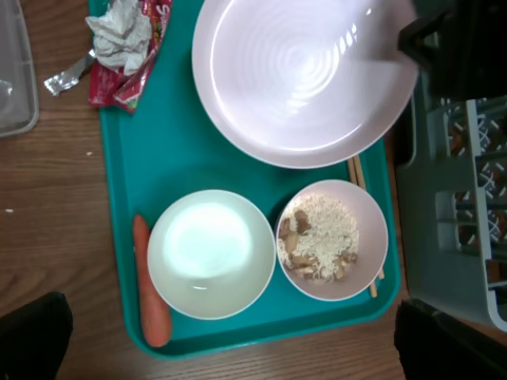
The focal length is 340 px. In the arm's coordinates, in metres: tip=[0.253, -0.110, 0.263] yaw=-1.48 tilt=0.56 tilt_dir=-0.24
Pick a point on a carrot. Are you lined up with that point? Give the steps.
Carrot: pixel (154, 309)
Where the gripper would land: (183, 240)
Gap right in the image ≈ -0.027 m
Gap up in the image ≈ -0.065 m
Image right, in the arm's axes = (cos(yaw), sin(yaw)) = (cos(-1.48), sin(-1.48)) = (0.091, -0.996)
Image up, in the arm's axes = (-sin(yaw), cos(yaw)) = (0.996, 0.091)
Move = gap right × image right + gap up × image up = -0.027 × (0.091, -0.996) + (-0.065) × (0.996, 0.091) = (-0.067, 0.021) m
Target = tip + move = (0.253, -0.110) + (-0.067, 0.021) = (0.186, -0.089) m
Distance to move = √((-0.067)² + 0.021²) = 0.070 m
Lined up (within 0.02 m)? 0.070 ≥ 0.02, so no
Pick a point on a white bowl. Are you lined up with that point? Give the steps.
White bowl: pixel (210, 241)
Where the gripper would land: (183, 240)
Gap right in the image ≈ 0.029 m
Gap up in the image ≈ -0.001 m
Image right, in the arm's axes = (cos(yaw), sin(yaw)) = (cos(-1.48), sin(-1.48)) = (0.091, -0.996)
Image up, in the arm's axes = (-sin(yaw), cos(yaw)) = (0.996, 0.091)
Move = gap right × image right + gap up × image up = 0.029 × (0.091, -0.996) + (-0.001) × (0.996, 0.091) = (0.002, -0.029) m
Target = tip + move = (0.253, -0.110) + (0.002, -0.029) = (0.255, -0.139) m
Distance to move = √(0.002² + (-0.029)²) = 0.029 m
Lined up (within 0.02 m)? 0.029 ≥ 0.02, so no
